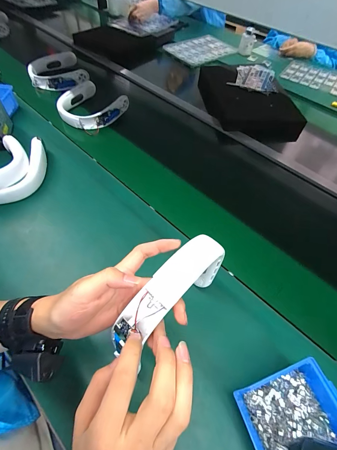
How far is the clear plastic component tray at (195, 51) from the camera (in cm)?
117.9
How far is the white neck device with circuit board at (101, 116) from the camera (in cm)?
80.2
